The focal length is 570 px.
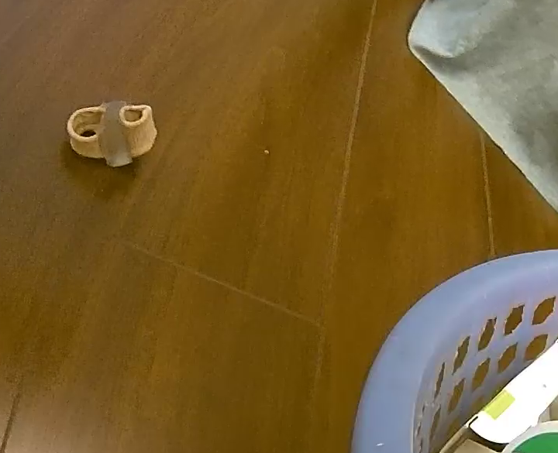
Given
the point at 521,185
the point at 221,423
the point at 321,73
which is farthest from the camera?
the point at 521,185

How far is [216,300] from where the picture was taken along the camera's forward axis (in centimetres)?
31.2

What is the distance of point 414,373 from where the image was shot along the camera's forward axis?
112 millimetres

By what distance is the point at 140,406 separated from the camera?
0.851ft

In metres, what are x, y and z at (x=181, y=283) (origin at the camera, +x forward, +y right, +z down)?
(0.307, -0.052, 0.029)

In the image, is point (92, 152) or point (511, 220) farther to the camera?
point (511, 220)

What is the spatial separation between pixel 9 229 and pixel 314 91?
269 mm

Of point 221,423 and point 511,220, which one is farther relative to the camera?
point 511,220

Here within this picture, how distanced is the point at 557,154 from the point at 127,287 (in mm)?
479

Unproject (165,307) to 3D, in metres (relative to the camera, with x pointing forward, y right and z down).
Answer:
(0.295, -0.059, 0.039)

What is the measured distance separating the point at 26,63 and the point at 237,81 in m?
0.155

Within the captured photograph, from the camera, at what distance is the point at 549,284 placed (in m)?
0.153

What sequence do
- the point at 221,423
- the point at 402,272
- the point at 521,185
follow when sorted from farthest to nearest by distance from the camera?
the point at 521,185 → the point at 402,272 → the point at 221,423

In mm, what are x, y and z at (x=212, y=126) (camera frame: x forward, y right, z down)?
(385, -46, -67)

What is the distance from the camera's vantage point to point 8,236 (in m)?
0.276

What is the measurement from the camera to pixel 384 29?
593 mm

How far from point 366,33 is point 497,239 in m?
0.248

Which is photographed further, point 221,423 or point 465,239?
point 465,239

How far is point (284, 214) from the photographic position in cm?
37.2

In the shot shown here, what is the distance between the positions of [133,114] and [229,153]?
0.076 metres

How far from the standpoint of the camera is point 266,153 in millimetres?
395

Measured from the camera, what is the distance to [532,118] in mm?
580

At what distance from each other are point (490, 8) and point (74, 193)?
481 mm
